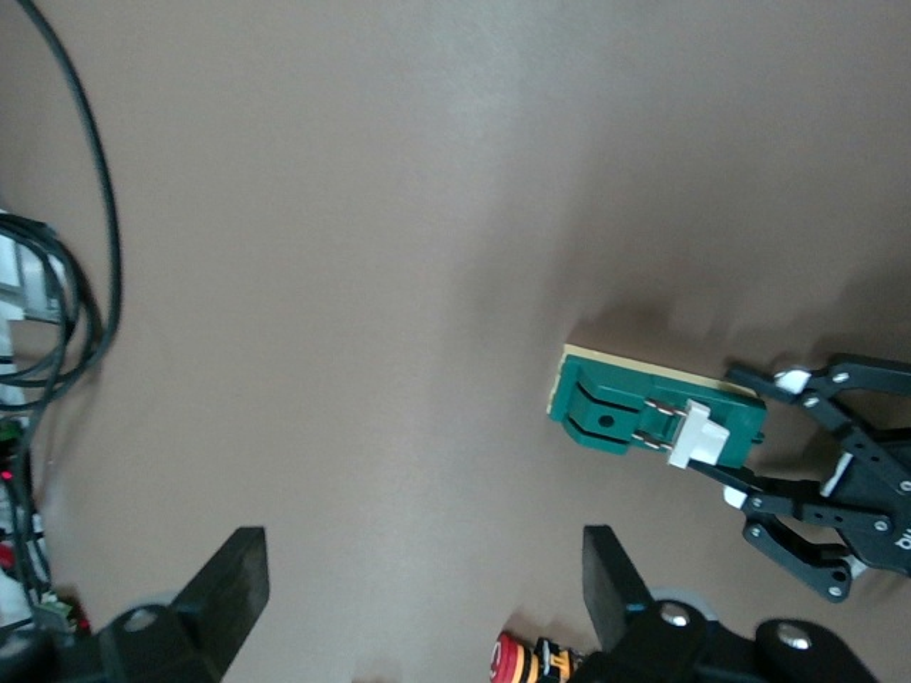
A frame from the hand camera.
Query: Moving the gripper 10 centimeters ahead, are its fingertips carried past the switch seen at (627, 414)?
Result: No
Query: Would moving the gripper left take it away from the small red-capped button seen at (534, 660)?
Result: Yes
Query: Does pushing the gripper 10 centimeters ahead make its fingertips undershoot the small red-capped button seen at (534, 660)?
Result: Yes
Query: Does a move to the right take the gripper away from the switch seen at (627, 414)?
Result: No
Query: robot gripper, avoid the small red-capped button seen at (534, 660): which vertical image direction?
Result: Up
